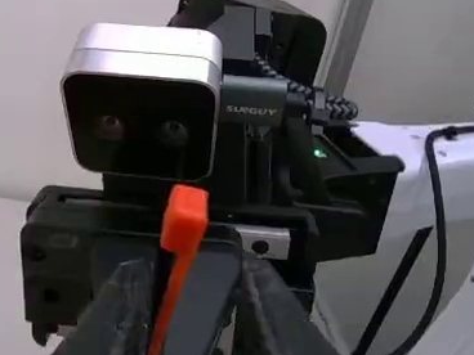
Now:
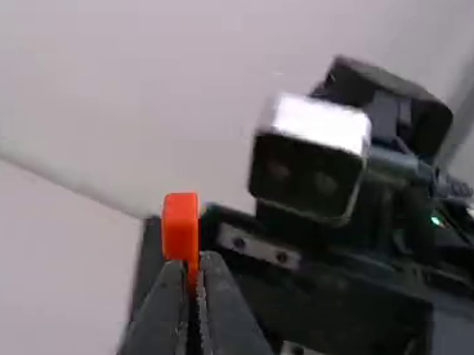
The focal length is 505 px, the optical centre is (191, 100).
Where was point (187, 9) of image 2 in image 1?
out of view
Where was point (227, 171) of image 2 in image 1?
hidden
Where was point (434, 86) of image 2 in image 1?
[319, 1]
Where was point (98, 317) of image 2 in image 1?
hidden
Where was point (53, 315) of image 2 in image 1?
out of view
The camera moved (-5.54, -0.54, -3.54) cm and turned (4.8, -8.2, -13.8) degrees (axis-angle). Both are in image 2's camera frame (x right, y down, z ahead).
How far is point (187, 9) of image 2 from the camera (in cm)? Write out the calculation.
In image 1: out of view, so can't triangulate
Depth ≈ 90.4 cm
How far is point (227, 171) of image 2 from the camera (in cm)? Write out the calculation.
In image 1: hidden, so can't triangulate
Depth ≈ 98.0 cm
